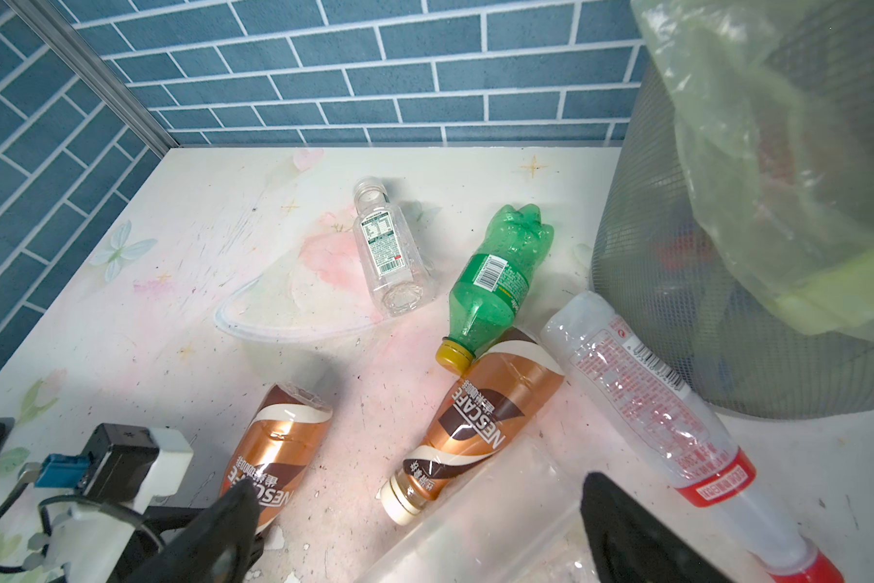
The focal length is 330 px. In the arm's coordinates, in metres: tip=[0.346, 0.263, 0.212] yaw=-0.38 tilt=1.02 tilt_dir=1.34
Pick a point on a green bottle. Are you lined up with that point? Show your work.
Green bottle: pixel (490, 288)
Going straight down, the gripper lands at: (472, 506)
Offset right in the image ≈ 0.035 m
Offset up in the image ≈ 0.147 m
Image right, in the arm's axes = (cos(yaw), sin(yaw)) = (cos(-0.38), sin(-0.38)) = (0.929, -0.371)
Image up, in the arm's axes = (-sin(yaw), cos(yaw)) = (0.371, 0.929)
Move = offset right * image right + offset up * image up = 0.035 * (0.929, -0.371) + 0.147 * (0.371, 0.929) = (0.087, 0.124) m
Goal = tip + move = (0.346, 0.263) + (0.087, 0.124) = (0.433, 0.387) m
Length of the move = sqrt(0.087^2 + 0.124^2) = 0.151 m
Lined up (within 0.02 m)? 0.151 >= 0.02, so no
